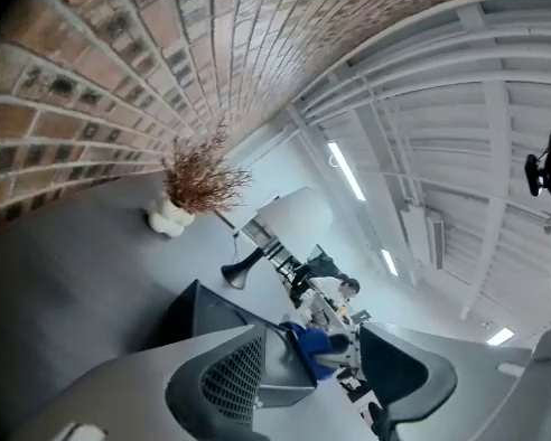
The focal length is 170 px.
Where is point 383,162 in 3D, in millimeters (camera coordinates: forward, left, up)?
(2153, -1568, 907)

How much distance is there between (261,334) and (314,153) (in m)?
3.529

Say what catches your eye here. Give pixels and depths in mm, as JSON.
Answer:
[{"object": "cloth", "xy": [311, 345], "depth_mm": 326}, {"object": "tray", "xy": [196, 309], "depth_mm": 201}]

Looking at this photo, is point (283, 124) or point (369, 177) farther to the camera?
point (283, 124)

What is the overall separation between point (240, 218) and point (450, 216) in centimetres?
392.8

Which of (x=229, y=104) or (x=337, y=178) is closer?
(x=229, y=104)

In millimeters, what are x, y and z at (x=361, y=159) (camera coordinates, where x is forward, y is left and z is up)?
(2708, -1485, 1132)

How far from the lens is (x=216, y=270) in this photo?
485mm

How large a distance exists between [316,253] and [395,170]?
8.025 ft

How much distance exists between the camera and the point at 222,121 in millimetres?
1114

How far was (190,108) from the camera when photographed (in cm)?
60.8

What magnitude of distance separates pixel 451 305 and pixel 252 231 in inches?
209.17

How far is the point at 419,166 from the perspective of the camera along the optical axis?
70.13 inches

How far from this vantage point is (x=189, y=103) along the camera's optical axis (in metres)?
0.566

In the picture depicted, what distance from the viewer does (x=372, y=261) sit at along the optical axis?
3.940 metres

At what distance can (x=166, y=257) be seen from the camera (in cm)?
34.3

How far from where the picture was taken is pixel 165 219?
0.370 metres

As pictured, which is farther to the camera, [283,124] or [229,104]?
[283,124]
